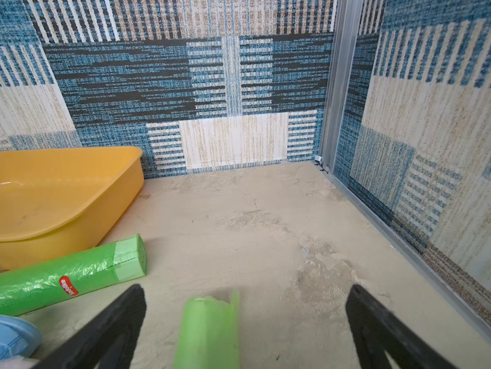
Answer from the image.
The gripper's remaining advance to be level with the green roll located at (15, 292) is 77 mm.
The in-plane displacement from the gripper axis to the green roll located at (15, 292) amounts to 237 mm left and 99 mm down.
